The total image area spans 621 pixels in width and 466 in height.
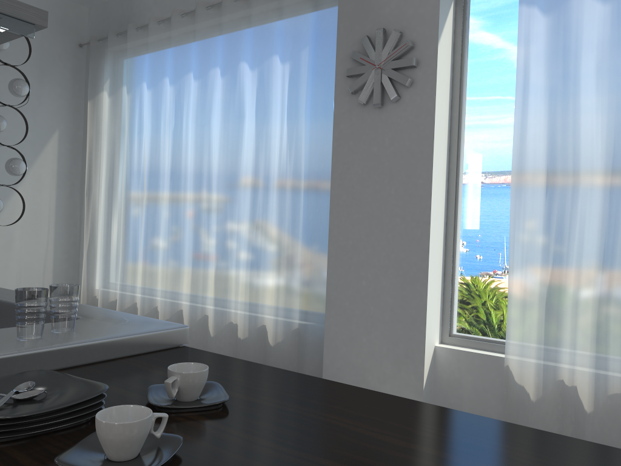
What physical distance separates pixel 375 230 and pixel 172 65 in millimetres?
2566

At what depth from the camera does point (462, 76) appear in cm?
347

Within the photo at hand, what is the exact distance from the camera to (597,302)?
2.79 meters

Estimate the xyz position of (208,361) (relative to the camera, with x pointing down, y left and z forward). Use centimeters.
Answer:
(33, 26, 136)

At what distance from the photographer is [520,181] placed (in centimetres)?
309

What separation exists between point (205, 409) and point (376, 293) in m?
2.59

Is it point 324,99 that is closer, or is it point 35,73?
point 324,99

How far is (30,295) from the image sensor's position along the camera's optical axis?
1.25m

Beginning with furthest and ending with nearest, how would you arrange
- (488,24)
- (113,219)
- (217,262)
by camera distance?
(113,219), (217,262), (488,24)

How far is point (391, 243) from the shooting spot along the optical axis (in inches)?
136

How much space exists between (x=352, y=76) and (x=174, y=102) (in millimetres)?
1884

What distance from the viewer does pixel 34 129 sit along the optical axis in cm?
540

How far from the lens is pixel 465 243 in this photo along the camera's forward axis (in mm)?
3453

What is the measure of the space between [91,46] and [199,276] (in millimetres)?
2827

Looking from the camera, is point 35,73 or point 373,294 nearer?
point 373,294

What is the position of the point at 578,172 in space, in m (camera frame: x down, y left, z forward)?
(-0.33, -1.46, 2.92)

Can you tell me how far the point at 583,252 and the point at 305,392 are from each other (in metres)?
2.30

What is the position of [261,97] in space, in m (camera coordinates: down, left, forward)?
(-1.06, 0.38, 4.21)

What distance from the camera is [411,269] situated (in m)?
3.37

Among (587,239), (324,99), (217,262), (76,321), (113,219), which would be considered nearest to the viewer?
(76,321)

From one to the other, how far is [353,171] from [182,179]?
183 cm

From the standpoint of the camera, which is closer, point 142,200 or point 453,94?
point 453,94

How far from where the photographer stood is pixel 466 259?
345 cm
